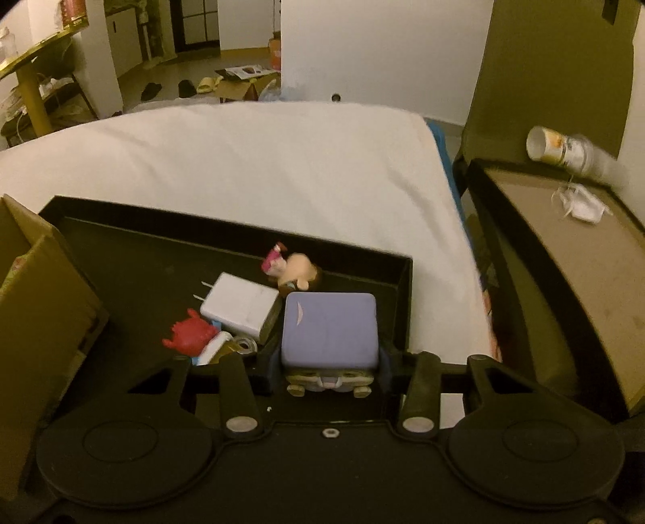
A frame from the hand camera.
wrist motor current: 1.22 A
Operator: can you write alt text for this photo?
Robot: a gripper's view of a dark tray of small toys and a charger on a bed, with a room behind it.
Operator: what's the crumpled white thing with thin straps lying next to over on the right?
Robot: a clear plastic cup or bottle
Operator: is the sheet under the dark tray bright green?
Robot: no, the sheet is white
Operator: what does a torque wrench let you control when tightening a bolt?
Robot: how much torque you apply
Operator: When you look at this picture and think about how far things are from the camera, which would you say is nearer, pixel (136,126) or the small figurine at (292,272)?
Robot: the small figurine at (292,272)
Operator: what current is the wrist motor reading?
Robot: 1.22 A
